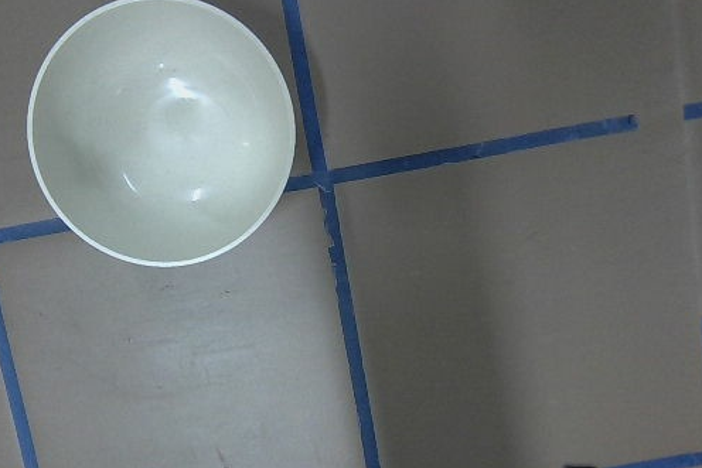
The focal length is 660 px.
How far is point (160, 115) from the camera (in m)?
0.433
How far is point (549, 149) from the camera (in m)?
0.431
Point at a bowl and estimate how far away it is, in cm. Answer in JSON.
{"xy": [160, 118], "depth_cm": 43.4}
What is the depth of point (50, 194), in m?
0.374
